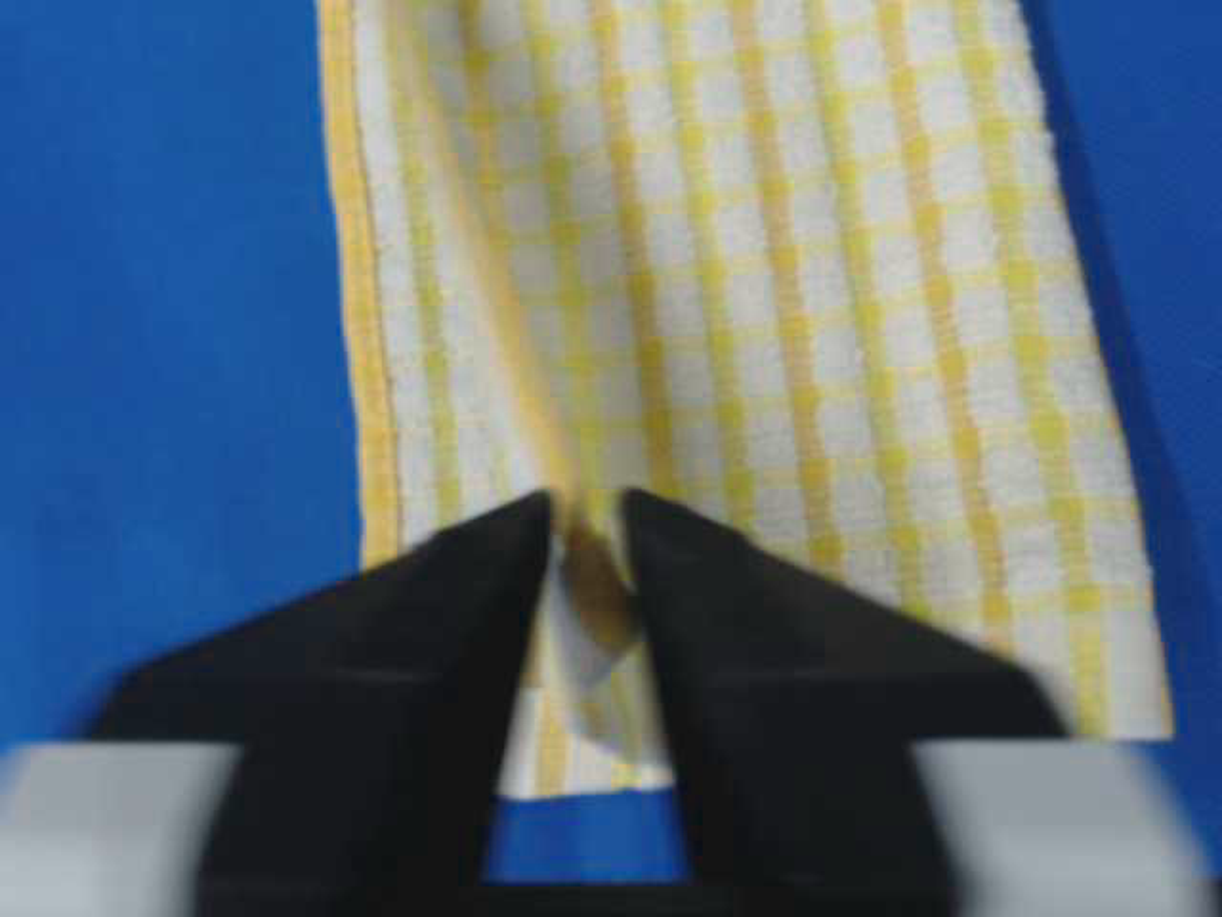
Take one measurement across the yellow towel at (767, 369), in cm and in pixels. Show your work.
Real size ≈ 13.3 cm
Endpoints: (352, 369), (1104, 369)
Apparent size = 1104 - 352 = 752 px
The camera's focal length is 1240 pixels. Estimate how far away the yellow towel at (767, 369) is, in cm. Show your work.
Distance from the camera = focal length × real size / apparent size = 1240 × 13.3 / 752 = 21.9 cm
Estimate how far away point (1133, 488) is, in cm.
20.2
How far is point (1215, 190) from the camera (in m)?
0.211
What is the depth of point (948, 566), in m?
0.197
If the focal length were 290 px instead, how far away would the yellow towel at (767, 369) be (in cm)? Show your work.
Distance from the camera = focal length × real size / apparent size = 290 × 13.3 / 752 = 5.1 cm
